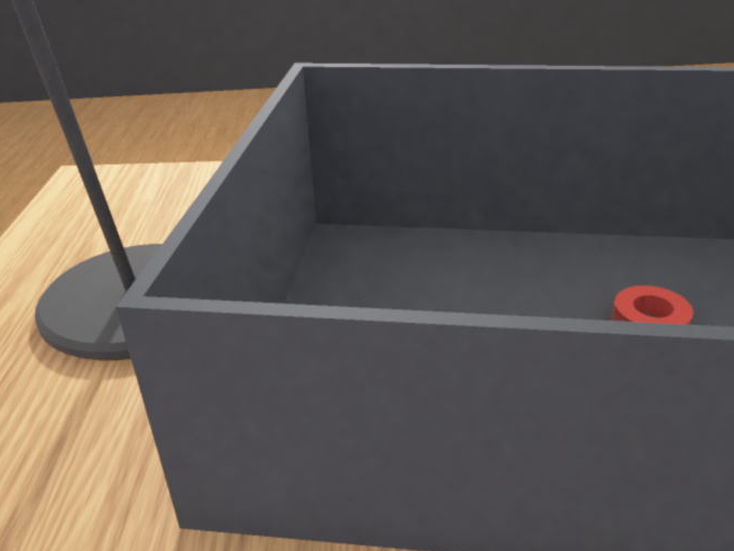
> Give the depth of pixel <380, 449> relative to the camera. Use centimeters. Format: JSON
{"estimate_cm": 37.9}
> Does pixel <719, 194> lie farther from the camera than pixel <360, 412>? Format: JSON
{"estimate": true}
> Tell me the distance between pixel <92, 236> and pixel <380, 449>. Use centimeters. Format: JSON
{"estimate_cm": 50.4}
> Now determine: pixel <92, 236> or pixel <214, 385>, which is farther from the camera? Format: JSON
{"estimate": "pixel <92, 236>"}
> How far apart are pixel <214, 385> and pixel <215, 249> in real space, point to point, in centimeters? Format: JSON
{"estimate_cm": 11.6}
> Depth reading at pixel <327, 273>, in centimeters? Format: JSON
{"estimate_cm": 67.8}
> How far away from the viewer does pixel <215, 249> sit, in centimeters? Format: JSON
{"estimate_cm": 45.8}
